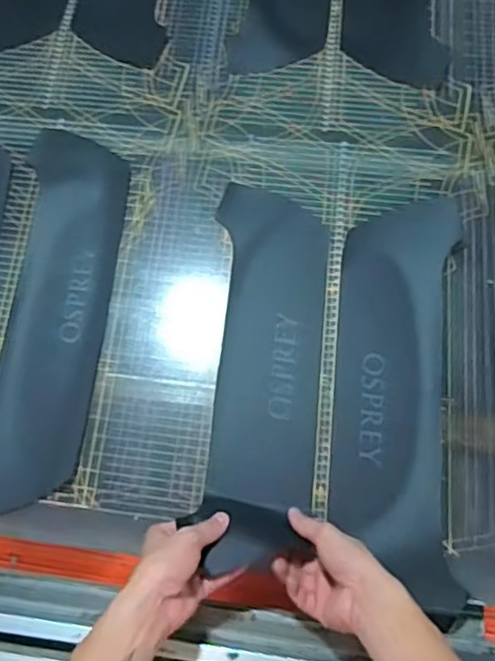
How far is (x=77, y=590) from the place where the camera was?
26.71 inches

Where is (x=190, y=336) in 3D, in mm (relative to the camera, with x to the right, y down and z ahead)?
(-71, 7, 754)

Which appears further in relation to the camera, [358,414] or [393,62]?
[393,62]

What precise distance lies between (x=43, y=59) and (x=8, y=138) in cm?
13.9

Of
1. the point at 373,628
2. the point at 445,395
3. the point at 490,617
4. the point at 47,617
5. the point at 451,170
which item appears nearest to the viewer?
the point at 373,628

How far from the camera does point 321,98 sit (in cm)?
84.8

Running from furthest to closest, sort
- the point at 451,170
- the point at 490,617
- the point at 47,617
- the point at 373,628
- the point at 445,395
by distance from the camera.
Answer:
the point at 490,617
the point at 451,170
the point at 445,395
the point at 47,617
the point at 373,628

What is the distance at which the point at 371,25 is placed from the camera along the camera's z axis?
882 mm

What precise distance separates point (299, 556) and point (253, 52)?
672mm

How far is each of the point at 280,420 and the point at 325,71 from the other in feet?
1.628

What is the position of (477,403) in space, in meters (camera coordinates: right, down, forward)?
(0.266, 0.083, 0.736)

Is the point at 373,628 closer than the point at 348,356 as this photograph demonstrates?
Yes

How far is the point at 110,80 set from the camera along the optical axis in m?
0.848

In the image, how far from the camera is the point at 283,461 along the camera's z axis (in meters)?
0.718

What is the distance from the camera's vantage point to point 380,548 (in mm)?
694

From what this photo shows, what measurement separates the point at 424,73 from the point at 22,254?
612 millimetres

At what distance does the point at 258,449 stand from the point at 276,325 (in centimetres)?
14.9

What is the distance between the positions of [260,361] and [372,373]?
0.134 m

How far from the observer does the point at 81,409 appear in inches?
28.38

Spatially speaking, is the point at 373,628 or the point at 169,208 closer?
the point at 373,628

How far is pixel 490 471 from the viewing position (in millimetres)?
720

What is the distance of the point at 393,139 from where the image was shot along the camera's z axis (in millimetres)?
834

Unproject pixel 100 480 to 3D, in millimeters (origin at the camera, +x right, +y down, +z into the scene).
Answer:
(-170, 172, 709)
